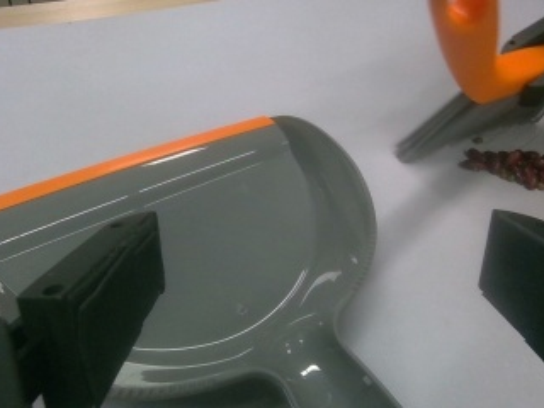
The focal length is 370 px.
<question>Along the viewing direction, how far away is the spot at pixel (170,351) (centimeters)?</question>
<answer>Approximately 14.8 cm</answer>
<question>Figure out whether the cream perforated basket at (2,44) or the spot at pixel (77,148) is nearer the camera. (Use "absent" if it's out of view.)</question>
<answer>absent</answer>
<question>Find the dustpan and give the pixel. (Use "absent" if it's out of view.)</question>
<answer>(249,237)</answer>
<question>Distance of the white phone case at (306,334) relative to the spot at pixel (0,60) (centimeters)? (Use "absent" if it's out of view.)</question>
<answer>absent</answer>
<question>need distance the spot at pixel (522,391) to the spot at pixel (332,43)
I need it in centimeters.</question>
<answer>Approximately 30.9 cm</answer>
